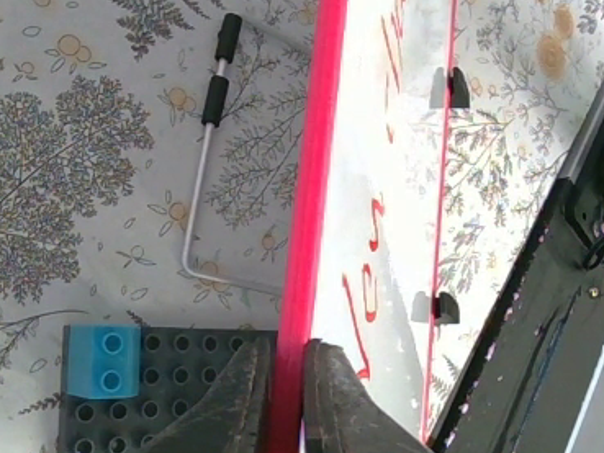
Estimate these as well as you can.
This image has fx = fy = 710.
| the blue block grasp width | 33 mm |
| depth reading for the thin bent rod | 378 mm |
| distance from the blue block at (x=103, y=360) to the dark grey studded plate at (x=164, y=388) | 44 mm |
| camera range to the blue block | 310 mm |
